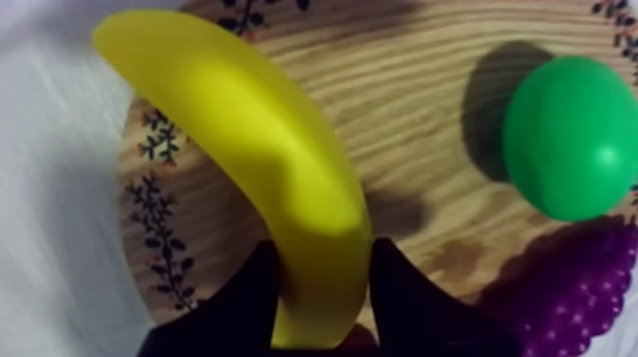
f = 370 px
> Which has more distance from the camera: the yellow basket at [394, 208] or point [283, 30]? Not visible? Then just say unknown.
unknown
> Estimate the true distance between the board at [408, 114] and point [553, 66]. I need it in mm. Not visible? Then just say unknown.
about 66 mm
